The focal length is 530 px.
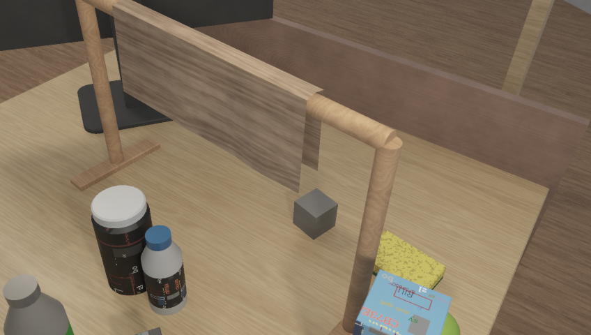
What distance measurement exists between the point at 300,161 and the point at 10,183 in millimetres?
557

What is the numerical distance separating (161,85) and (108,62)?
0.582 m

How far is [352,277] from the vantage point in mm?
607

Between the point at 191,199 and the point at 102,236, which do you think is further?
the point at 191,199

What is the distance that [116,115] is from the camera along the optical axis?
1.003m

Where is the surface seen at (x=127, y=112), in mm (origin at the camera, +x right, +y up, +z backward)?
(-323, 105, -1012)

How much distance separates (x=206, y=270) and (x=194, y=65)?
29.7 cm

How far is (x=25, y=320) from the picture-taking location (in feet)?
1.645

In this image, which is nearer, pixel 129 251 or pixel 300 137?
pixel 300 137

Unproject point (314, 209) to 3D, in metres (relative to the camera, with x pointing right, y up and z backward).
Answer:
(0.028, -0.062, -0.783)

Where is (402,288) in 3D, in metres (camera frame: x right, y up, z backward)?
(0.099, -0.112, -0.487)

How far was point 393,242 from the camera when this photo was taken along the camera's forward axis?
0.770 m

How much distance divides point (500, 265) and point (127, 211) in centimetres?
53.4

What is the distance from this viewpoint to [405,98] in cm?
99.0

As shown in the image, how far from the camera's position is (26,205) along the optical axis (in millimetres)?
821

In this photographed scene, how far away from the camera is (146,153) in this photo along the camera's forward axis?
3.041 ft

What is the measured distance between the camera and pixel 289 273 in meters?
0.746

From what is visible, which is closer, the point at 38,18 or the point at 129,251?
the point at 129,251

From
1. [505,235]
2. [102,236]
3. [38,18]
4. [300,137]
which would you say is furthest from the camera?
[38,18]

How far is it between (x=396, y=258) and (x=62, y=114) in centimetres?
68.9

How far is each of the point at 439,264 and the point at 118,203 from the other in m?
0.439

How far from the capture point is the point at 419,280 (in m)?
0.718

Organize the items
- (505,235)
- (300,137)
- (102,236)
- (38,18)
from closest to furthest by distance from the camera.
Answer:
1. (300,137)
2. (102,236)
3. (505,235)
4. (38,18)
